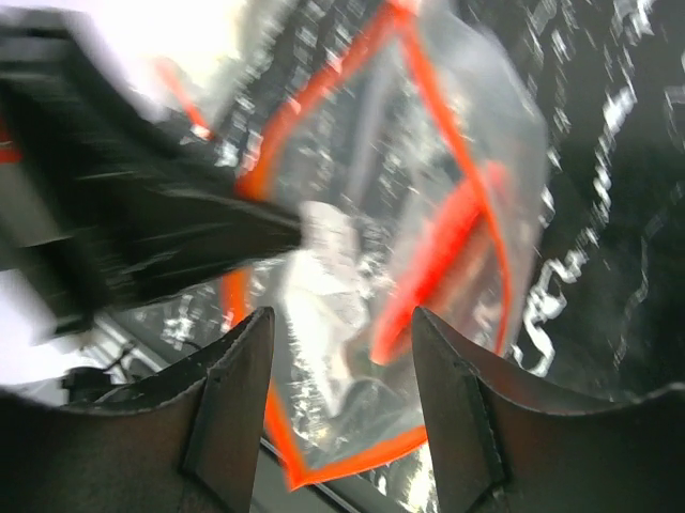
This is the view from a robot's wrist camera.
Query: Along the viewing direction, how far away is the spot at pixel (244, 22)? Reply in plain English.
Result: Somewhere near 620 mm.
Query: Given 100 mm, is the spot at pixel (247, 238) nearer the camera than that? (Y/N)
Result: N
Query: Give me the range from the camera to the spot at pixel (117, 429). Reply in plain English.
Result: It's about 47 mm away.
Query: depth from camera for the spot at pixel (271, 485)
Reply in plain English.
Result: 444 mm or so.
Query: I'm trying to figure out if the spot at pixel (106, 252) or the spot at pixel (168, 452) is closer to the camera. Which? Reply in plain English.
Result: The spot at pixel (168, 452).
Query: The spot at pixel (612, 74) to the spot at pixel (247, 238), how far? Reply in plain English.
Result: Around 313 mm, point to point.
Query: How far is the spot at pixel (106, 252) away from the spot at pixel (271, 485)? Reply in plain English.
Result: 381 mm
